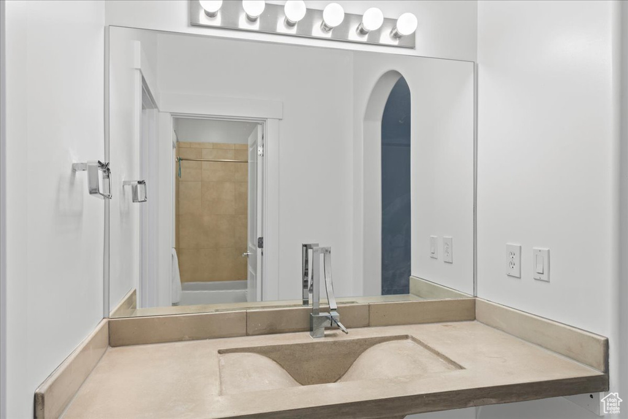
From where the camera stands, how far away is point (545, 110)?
1.21 metres

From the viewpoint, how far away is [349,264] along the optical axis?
4.84 feet

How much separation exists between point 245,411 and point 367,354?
0.54m

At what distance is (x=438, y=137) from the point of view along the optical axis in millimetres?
1564

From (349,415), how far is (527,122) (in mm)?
997

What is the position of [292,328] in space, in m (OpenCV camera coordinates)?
(-0.07, 0.39, 1.35)

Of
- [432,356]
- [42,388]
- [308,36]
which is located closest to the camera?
[42,388]

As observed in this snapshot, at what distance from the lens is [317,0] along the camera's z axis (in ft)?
4.64

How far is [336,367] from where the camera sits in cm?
127

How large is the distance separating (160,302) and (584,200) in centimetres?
124

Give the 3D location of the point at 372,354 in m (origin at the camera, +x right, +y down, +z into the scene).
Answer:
(0.18, 0.43, 1.25)

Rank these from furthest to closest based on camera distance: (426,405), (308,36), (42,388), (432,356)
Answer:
(308,36)
(432,356)
(426,405)
(42,388)

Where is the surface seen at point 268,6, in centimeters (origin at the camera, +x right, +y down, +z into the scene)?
(-15, -67, 137)

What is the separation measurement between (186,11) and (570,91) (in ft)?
3.77

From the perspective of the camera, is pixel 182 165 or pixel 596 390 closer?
pixel 596 390

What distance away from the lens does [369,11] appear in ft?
4.67

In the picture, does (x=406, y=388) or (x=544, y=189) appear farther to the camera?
(x=544, y=189)

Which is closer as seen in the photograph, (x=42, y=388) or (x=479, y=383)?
(x=42, y=388)

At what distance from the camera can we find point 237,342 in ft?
4.14

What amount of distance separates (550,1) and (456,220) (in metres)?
0.74

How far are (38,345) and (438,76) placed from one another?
144 centimetres

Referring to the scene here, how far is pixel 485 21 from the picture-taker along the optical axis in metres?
1.50

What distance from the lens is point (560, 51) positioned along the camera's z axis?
1157 mm
